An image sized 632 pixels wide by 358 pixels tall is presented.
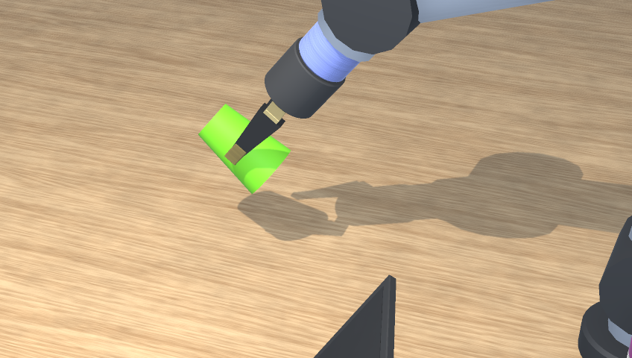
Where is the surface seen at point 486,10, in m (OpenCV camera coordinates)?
(0.170, -0.168, 1.008)

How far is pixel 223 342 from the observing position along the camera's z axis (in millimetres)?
1120

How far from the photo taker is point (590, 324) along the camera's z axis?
1106 mm

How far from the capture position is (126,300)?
1183 millimetres

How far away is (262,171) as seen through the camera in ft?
3.935

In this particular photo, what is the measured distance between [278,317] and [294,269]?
0.318 ft

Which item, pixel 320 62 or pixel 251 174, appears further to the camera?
pixel 251 174

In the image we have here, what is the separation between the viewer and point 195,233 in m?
1.309

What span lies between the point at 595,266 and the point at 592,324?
0.563 ft

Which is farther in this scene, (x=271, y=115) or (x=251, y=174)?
(x=251, y=174)

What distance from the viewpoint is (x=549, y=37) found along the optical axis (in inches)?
75.81

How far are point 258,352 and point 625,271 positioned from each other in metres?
0.397

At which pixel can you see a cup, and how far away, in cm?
(253, 160), 119.9 cm

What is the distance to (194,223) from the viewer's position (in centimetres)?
133.0

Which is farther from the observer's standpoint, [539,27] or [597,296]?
[539,27]

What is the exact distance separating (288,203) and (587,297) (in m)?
0.415

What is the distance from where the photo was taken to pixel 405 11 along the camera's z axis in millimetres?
1005

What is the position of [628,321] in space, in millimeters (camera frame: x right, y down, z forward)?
(322, 146, 1040)
